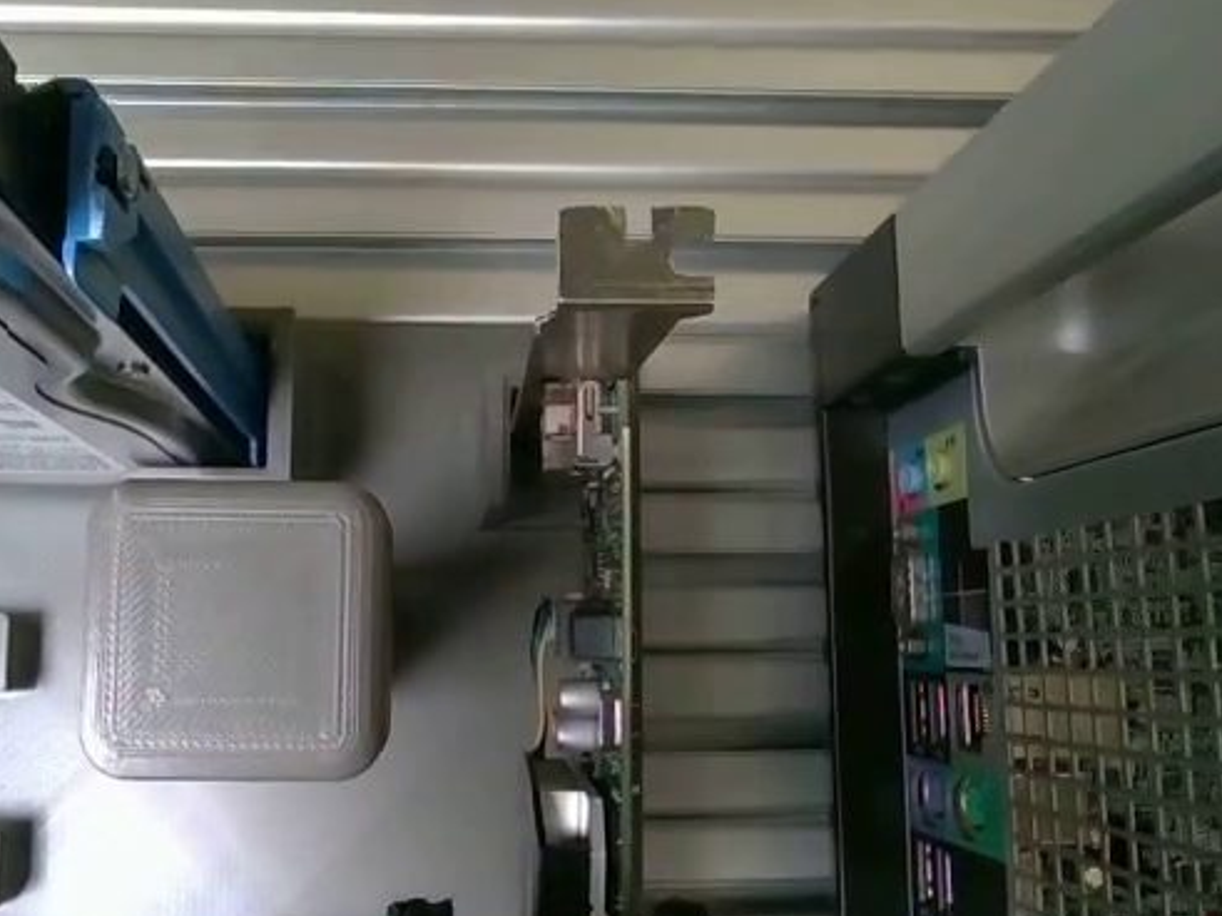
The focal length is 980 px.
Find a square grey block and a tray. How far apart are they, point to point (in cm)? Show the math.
Square grey block: at (232, 628), depth ~ 9.1 cm
Tray: at (449, 825), depth ~ 22.9 cm
Difference across the image ~ 5.8 cm
Depth difference = 22.9 - 9.1 = 13.8 cm
Total distance = sqrt(difference across the image**2 + depth difference**2) = sqrt(5.8**2 + 13.8**2) = 15.0 cm
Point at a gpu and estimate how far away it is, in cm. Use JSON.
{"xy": [606, 581], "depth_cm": 17.0}
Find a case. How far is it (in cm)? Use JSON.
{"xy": [1071, 207], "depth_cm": 14.0}
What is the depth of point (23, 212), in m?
0.099
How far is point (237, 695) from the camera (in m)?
0.091
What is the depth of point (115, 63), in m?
0.250
